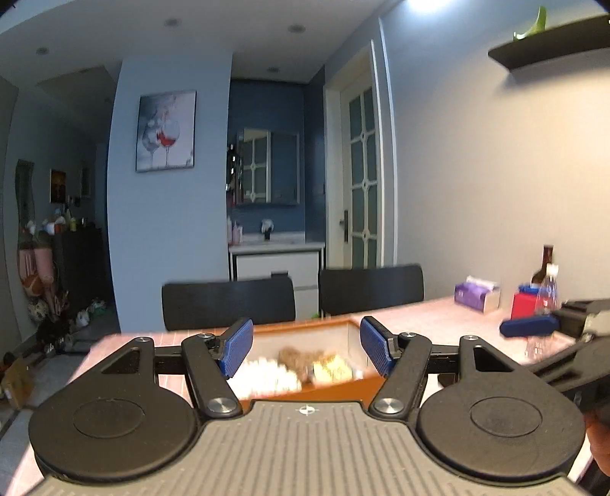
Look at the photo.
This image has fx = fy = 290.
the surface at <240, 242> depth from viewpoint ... 2.47 meters.
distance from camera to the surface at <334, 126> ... 2.10 meters.
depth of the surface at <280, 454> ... 0.05 meters.
